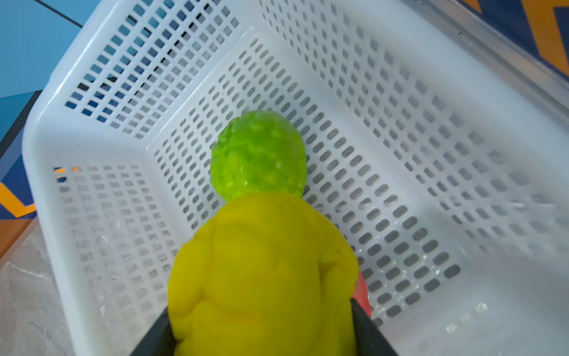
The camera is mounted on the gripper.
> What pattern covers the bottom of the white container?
Rows of small holes
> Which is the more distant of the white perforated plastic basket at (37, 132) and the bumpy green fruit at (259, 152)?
white perforated plastic basket
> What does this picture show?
A gripper holds a bumpy yellow object over a white perforated basket that has a bumpy green object and a partly hidden red one inside.
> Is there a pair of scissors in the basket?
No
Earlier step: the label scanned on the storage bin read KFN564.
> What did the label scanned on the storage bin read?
KFN564
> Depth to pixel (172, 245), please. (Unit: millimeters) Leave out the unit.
252
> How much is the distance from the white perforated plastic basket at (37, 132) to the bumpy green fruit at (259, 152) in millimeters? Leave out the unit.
210
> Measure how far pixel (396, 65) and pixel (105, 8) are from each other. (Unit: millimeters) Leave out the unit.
221
